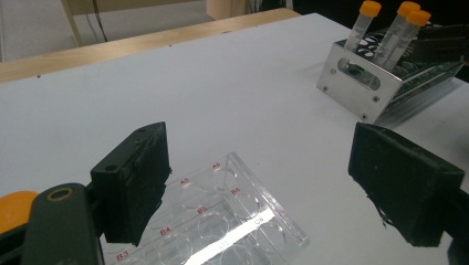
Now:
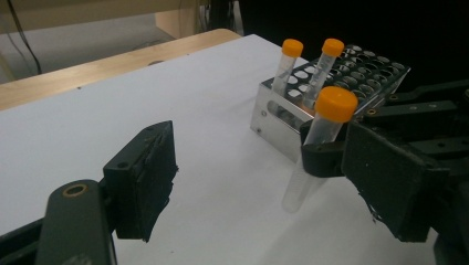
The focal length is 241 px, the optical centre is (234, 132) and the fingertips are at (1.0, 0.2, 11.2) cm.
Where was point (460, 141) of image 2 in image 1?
out of view
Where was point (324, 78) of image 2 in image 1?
[395, 42]
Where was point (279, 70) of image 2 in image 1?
[352, 31]
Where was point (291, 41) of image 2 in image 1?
[370, 2]
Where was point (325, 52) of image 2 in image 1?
[400, 13]
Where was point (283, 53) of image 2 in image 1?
[362, 12]
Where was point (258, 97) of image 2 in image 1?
[329, 56]
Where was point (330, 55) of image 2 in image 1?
[404, 16]
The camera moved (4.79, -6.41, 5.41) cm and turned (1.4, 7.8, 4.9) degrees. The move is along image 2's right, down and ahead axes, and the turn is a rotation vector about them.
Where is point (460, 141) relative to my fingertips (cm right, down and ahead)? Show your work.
Match in image 1: out of view, so can't triangulate
Depth by eye ≈ 12.5 cm
Right of the camera ≈ 11.9 cm
Down from the camera ≈ 0.5 cm
From the fingertips = (right, down, depth) - fingertips = (11.9, 0.5, 12.5) - (1.0, 0.2, 11.2) = (10.9, 0.3, 1.3) cm
Between the fingers? no
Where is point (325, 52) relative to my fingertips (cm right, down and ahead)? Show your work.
Match in image 1: (400, 13)
Lens distortion: small
Corrected for the turn = (400, 13) rotated by (-1.4, -7.8, -4.9) degrees = (345, 18)
Shift in y = 18 - 52 = -34 px
Pixels from centre = 18 - 132 = -114 px
Depth = (focal length * move down - pixels from centre * move ahead) / shift = (241 * (-6.41) - (-114) * 5.41) / (-34) = (-1544.81 - (-616.74)) / (-34) = -928.07 / (-34) = 27.3 cm
Right of the camera ≈ 10.5 cm
Down from the camera ≈ -9.2 cm
From the fingertips = (right, down, depth) - fingertips = (10.5, -9.2, 27.3) - (1.0, 0.2, 11.2) = (9.5, -9.4, 16.1) cm
Between the fingers? no
